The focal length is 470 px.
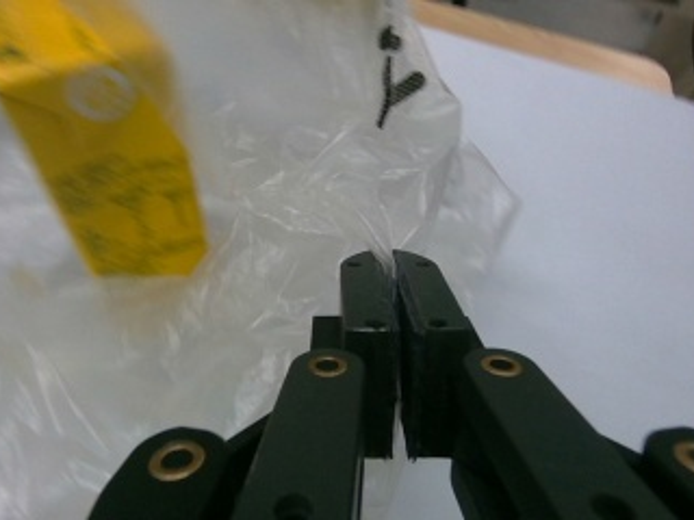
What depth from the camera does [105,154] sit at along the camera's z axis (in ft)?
0.404

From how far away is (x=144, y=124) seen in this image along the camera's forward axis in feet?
0.402

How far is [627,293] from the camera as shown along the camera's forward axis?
0.223m

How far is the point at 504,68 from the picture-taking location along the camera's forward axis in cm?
33.4

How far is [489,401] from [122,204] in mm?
119

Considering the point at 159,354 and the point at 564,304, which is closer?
the point at 159,354

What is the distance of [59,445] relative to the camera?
143 millimetres

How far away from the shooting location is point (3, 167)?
21.4 centimetres

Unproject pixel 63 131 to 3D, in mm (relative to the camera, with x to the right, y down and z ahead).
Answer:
(-68, -31, 113)

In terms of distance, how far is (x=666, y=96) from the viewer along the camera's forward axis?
337 mm

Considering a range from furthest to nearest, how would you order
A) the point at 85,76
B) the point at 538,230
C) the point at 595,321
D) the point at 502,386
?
the point at 538,230, the point at 595,321, the point at 85,76, the point at 502,386

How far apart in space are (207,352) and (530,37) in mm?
387

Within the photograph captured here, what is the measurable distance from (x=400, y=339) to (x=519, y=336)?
13.3 centimetres

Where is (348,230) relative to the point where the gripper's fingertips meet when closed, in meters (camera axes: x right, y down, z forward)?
(-0.008, -0.019, 0.085)

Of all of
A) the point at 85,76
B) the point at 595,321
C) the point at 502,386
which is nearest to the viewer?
the point at 502,386

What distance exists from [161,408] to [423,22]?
375 mm

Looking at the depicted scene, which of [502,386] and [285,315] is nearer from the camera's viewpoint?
[502,386]

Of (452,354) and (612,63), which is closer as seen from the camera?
(452,354)

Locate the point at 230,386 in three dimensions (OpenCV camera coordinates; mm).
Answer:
(-41, 45, 167)

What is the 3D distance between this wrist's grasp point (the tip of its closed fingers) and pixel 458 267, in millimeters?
113

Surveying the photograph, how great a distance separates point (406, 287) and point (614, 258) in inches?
7.36

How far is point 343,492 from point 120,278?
143mm

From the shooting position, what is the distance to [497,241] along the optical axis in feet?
0.755

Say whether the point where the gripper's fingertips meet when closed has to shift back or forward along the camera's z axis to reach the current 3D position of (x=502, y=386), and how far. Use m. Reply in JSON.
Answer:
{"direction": "back", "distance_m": 0.048}

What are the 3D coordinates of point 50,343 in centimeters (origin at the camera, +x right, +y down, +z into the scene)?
(-10.7, 3.0, 16.8)

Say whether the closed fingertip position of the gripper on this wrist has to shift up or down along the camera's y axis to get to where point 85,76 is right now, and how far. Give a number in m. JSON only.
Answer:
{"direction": "up", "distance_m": 0.048}

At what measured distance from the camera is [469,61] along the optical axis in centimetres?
33.5
